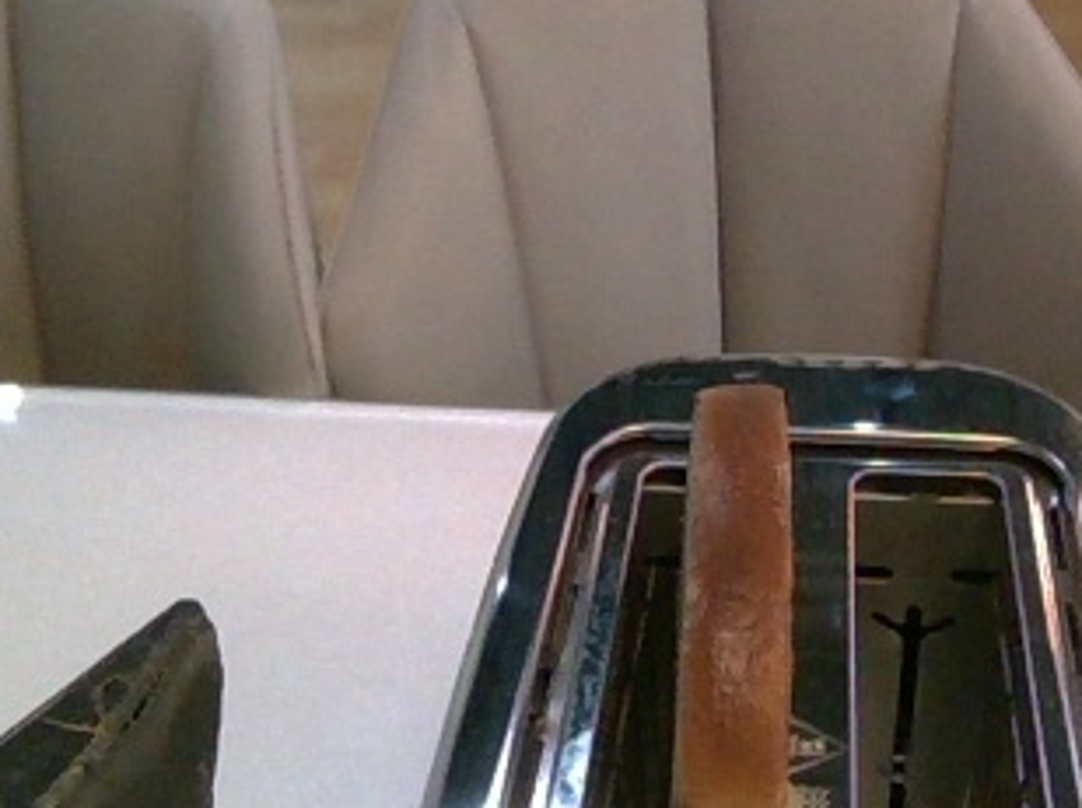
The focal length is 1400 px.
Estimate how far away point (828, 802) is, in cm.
27.4
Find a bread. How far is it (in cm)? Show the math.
Location: (733, 645)
Endpoints: (676, 685), (788, 691)
Span in pixels = √((788 − 676)² + (691 − 685)²) = 112 px
True span ≈ 2.0 cm
Distance from the camera = focal length × true span ÷ span in pixels = 1400 × 2.0 ÷ 112 = 25.0 cm
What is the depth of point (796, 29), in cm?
84.8
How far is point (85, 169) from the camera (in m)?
0.828
